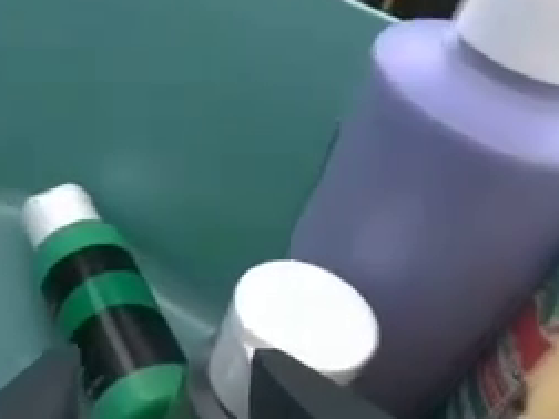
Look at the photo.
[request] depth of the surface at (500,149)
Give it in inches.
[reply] 5 in
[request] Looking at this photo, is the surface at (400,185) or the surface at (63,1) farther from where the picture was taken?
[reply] The surface at (63,1)
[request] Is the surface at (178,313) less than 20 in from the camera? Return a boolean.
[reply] True
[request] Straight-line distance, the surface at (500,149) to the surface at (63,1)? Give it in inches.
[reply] 6 in
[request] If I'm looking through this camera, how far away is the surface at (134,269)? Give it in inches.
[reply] 9 in
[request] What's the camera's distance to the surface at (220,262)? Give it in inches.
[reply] 10 in
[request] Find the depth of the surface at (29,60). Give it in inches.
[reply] 9 in
